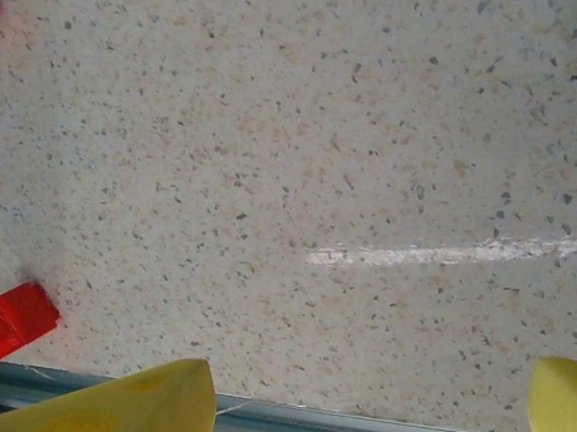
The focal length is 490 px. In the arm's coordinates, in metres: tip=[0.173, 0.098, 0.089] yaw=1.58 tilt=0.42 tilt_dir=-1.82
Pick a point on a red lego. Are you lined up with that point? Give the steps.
Red lego: at (21, 314)
Going straight down, the gripper lands at: (468, 222)
Gap right in the picture ≈ -0.244 m
Gap up in the picture ≈ -0.090 m
Picture right, in the arm's axes = (cos(yaw), sin(yaw)) = (cos(1.58), sin(1.58)) = (-0.009, 1.000)
Picture up, in the arm's axes = (-sin(yaw), cos(yaw)) = (-1.000, -0.009)
Move = gap right · picture right + gap up · picture up = -0.244 · (-0.009, 1.000) + (-0.090) · (-1.000, -0.009) = (0.092, -0.243) m
New position = tip + move = (0.173, 0.098) + (0.092, -0.243) = (0.265, -0.145) m
Distance to move = √(0.092² + (-0.243)²) = 0.260 m
Lined up (within 0.02 m)? 0.260 ≥ 0.02, so no
